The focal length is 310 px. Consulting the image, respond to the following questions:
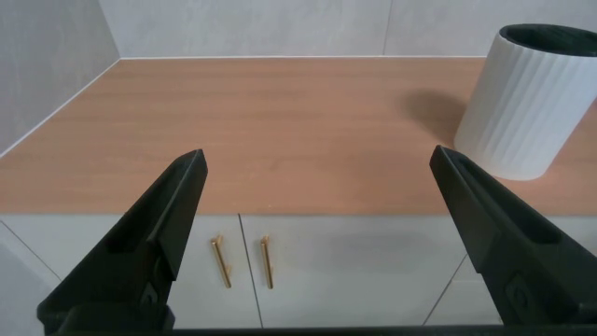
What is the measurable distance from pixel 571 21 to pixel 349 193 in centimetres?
90.8

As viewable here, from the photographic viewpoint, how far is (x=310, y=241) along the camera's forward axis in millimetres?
522

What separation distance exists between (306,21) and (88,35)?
56.1 cm

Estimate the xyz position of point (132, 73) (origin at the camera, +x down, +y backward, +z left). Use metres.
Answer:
(-0.263, -0.812, 0.439)

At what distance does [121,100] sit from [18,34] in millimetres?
201

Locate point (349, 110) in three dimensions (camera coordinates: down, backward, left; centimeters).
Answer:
(-13.1, -65.7, -11.2)

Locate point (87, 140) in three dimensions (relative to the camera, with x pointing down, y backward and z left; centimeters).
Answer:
(-6.0, -57.9, 40.1)

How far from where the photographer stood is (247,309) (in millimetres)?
737

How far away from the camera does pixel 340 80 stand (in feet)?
2.54

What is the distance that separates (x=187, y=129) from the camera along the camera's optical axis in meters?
0.60

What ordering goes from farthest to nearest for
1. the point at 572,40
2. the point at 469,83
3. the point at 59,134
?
1. the point at 469,83
2. the point at 59,134
3. the point at 572,40

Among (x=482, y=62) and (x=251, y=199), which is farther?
(x=482, y=62)

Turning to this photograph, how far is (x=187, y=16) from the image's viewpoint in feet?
2.70

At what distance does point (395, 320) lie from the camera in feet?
2.58

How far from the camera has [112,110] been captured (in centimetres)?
66.0

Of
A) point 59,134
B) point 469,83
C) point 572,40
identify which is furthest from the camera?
point 469,83

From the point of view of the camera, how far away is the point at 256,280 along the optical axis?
623mm

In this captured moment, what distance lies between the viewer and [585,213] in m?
0.46

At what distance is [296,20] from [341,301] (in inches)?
28.94

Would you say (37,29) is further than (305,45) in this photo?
No

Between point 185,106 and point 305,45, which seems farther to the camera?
point 305,45

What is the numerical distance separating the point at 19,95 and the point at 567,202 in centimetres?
97.0

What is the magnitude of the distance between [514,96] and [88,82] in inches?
35.60
